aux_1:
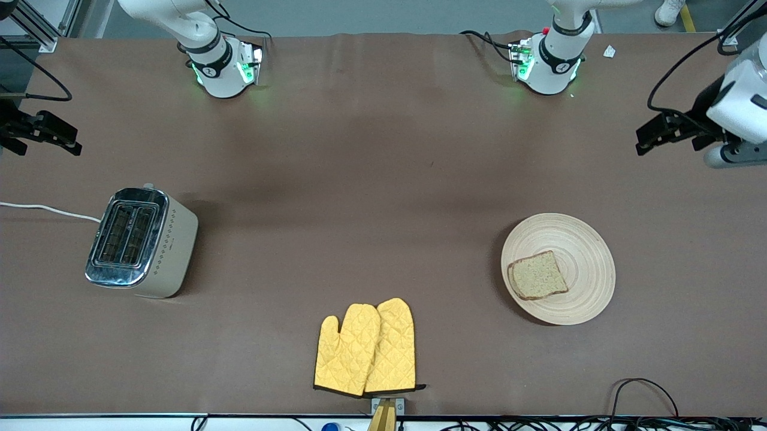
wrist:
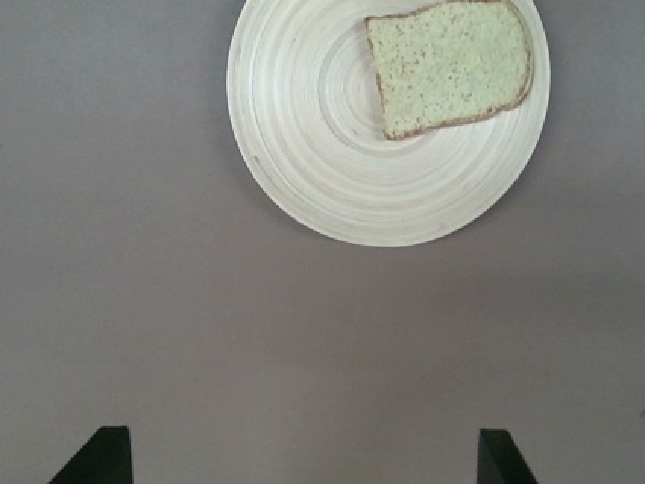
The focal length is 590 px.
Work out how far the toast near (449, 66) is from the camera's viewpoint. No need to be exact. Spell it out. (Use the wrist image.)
fifty-four centimetres

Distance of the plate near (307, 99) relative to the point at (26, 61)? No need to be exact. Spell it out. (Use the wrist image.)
twenty-nine centimetres

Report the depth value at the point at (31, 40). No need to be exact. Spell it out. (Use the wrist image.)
sixty centimetres

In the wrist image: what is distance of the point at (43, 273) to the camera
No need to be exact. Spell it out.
sixty-six centimetres

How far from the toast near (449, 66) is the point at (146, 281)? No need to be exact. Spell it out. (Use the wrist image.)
thirty-nine centimetres

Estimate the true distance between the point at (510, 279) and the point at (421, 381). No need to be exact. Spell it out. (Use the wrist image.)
fifteen centimetres

